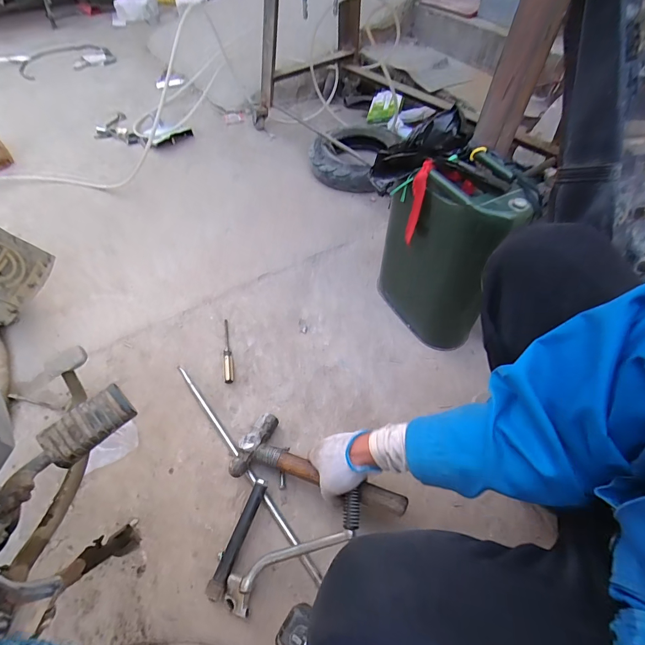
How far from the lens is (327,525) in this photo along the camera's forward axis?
0.595 meters

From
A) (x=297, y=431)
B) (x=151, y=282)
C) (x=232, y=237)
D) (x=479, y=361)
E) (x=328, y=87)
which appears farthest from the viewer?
(x=328, y=87)

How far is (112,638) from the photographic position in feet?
1.769

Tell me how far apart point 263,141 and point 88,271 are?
0.839m

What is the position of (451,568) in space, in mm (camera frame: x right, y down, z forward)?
(95, 181, 265)

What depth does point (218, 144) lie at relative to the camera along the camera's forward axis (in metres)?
1.414

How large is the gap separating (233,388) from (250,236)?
0.484m

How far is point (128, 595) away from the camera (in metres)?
0.571

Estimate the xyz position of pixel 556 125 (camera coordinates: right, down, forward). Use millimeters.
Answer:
(715, -602, 1097)

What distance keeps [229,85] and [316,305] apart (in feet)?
4.015

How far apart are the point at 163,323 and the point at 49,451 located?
1.690ft

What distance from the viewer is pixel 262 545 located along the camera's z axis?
0.594 meters

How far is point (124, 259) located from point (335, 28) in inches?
46.09

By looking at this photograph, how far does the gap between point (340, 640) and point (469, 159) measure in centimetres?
68.3

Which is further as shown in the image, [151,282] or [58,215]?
[58,215]

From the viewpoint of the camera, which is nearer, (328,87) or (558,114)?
(558,114)

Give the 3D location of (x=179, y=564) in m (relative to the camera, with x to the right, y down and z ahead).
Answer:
(-0.235, 0.396, 0.589)

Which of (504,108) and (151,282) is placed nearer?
(504,108)

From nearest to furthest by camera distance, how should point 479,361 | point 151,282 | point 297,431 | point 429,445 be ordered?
point 429,445, point 297,431, point 479,361, point 151,282

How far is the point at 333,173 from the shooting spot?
3.881 ft

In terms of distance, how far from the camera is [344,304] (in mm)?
897

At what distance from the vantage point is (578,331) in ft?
1.100

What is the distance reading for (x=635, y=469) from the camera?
286mm
